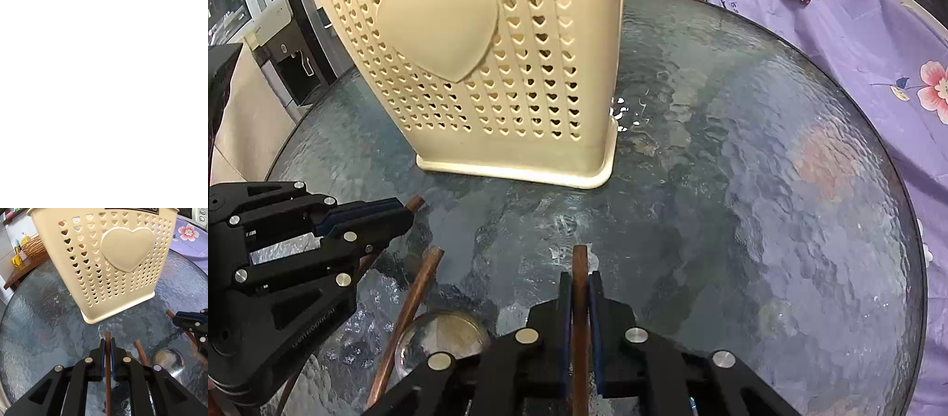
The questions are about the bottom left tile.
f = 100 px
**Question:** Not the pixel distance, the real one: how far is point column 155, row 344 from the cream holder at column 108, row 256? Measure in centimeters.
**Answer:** Somewhere around 12 centimeters.

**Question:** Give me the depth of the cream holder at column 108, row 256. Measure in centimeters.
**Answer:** About 7 centimeters from the camera.

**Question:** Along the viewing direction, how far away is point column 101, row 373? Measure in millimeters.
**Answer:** Around 69 millimeters.

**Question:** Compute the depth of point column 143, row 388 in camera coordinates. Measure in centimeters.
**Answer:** Looks like 5 centimeters.

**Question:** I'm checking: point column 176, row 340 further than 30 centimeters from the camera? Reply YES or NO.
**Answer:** NO

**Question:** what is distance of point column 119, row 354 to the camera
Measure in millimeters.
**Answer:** Looks like 90 millimeters.

